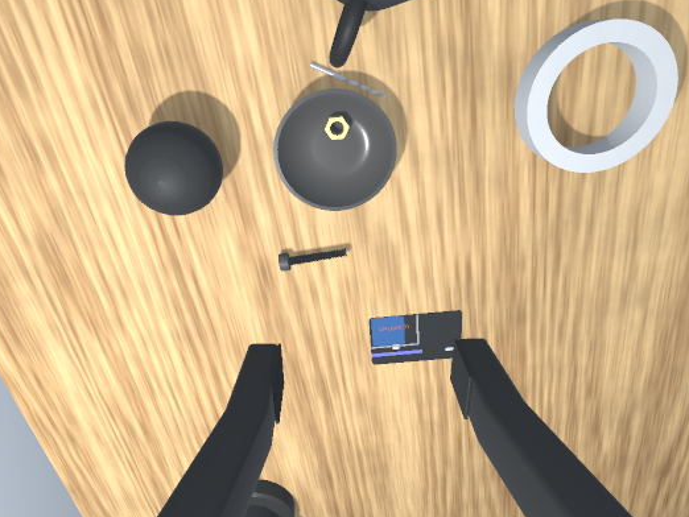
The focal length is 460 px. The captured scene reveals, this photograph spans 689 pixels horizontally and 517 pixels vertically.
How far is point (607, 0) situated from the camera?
1.052 feet

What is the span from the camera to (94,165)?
14.02 inches

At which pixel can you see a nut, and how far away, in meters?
[337, 135], 0.342 meters

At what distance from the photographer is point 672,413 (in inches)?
19.60

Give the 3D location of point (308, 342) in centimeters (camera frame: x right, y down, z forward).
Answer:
(-3.5, 7.9, 44.0)

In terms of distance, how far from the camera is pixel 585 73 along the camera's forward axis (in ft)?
1.121

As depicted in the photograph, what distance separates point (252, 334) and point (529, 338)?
0.263 meters

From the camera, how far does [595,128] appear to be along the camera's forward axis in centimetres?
36.0

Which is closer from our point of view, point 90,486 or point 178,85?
point 178,85

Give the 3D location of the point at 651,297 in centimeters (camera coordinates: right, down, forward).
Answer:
(28.0, 3.5, 43.2)

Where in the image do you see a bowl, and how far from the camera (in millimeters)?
(330, 160), 358 millimeters

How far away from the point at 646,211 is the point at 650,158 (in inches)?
1.81

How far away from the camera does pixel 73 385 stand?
0.452 metres

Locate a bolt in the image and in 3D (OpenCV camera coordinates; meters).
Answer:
(308, 257), at (-0.031, -0.001, 0.389)

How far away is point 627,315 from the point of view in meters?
0.440

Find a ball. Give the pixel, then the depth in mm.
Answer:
(173, 168), 296 mm

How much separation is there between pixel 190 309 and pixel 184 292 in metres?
0.018

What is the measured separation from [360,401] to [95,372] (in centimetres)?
26.2

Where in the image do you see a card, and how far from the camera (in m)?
(415,336), 0.441 m

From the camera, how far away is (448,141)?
36.0 cm
